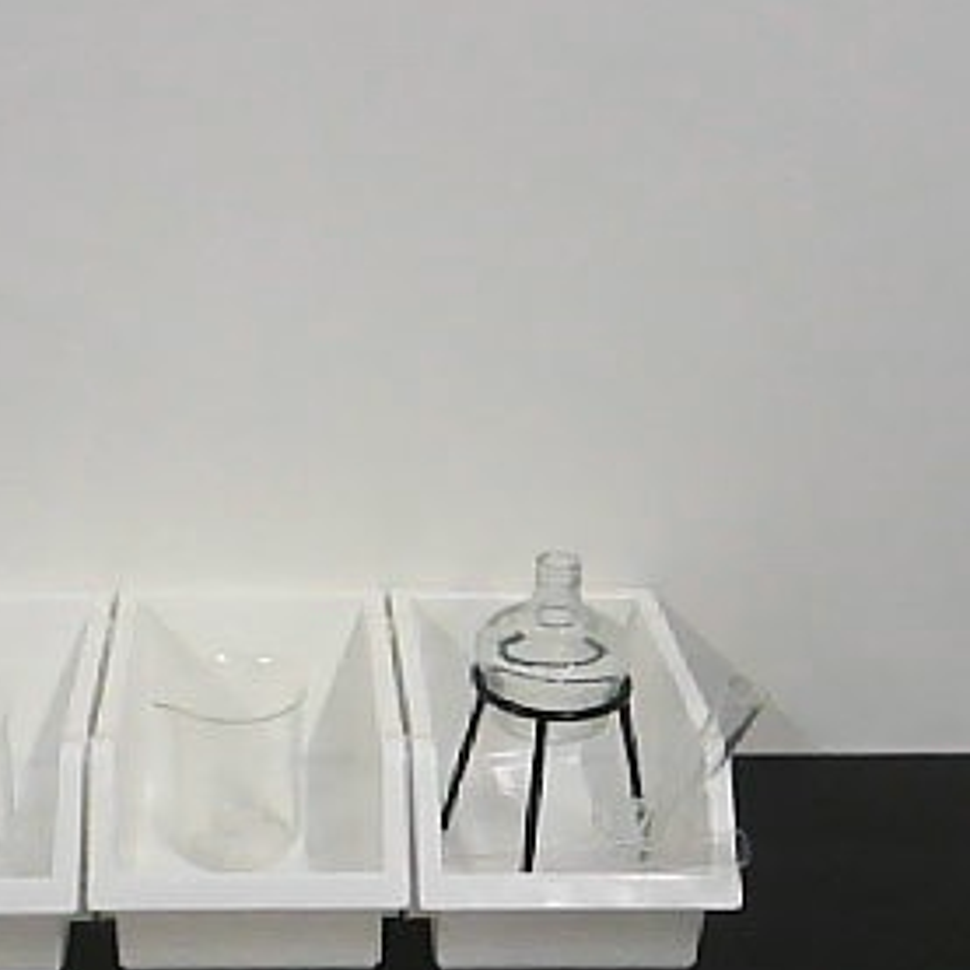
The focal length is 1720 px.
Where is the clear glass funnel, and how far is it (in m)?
(691, 716), 0.885 m
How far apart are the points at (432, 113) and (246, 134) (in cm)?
9.7
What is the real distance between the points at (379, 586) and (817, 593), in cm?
25.8
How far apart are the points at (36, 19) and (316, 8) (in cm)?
14.3
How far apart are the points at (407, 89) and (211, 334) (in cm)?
16.6
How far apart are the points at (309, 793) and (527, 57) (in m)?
0.419
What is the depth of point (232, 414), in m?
0.967
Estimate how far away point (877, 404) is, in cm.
96.9
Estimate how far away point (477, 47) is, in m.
0.885
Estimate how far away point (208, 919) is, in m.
0.839
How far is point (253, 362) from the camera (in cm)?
95.0
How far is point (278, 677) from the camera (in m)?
1.008
